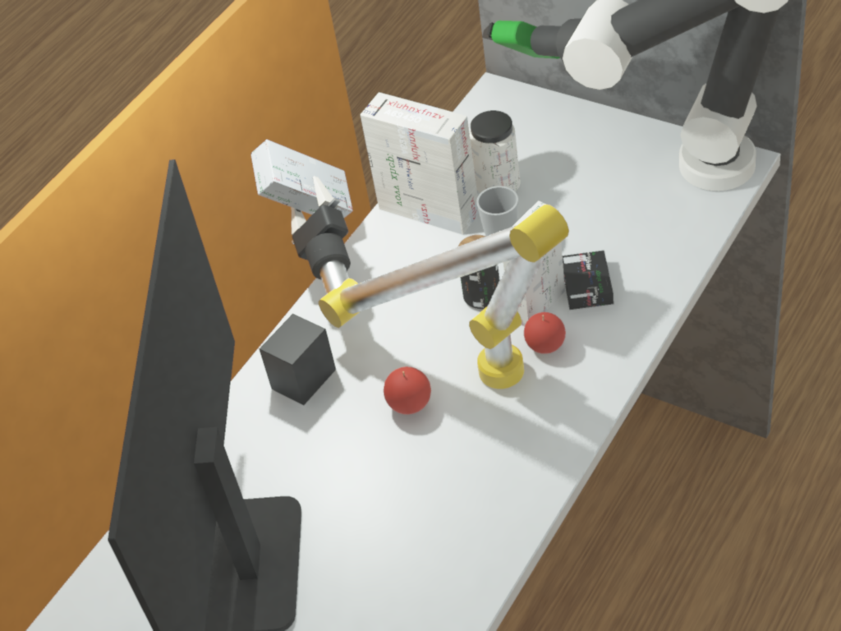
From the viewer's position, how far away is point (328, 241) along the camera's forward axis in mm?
2276

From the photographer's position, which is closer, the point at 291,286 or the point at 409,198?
the point at 409,198

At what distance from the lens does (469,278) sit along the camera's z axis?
2270 mm

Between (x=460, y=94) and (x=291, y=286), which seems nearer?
(x=291, y=286)

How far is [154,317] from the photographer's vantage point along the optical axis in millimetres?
1715

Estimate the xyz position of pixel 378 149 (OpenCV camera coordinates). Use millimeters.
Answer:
(-69, -268, 2394)

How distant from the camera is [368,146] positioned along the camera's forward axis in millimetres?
2400

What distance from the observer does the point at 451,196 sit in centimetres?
238.5

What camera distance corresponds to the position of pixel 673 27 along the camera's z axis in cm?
219.5

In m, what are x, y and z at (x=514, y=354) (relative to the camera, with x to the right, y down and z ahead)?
(0.141, 0.058, 2.208)

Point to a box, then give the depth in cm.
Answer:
[587,280], 230.0 cm

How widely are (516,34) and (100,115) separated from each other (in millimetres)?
2020

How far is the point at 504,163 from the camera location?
2.427 m

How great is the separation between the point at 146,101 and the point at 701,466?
1.372m

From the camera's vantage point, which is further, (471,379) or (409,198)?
(409,198)

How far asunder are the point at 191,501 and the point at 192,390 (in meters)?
0.143

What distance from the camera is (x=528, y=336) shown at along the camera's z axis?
7.280ft

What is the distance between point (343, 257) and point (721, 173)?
2.109ft
